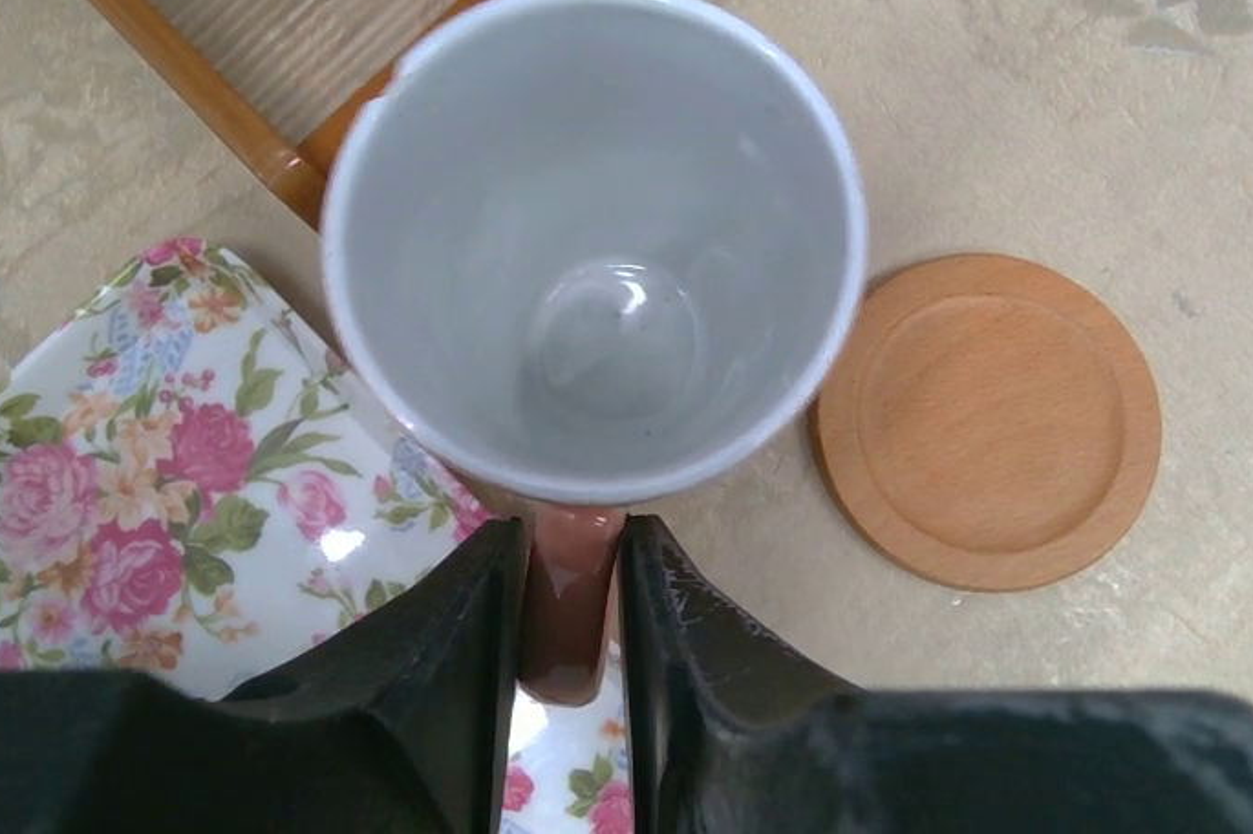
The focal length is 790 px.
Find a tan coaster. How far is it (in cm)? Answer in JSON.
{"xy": [988, 430], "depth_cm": 20.7}
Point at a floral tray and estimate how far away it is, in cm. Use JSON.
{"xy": [174, 505], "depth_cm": 21.5}
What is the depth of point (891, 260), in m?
0.219
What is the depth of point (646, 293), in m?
0.183
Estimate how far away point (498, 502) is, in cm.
21.6
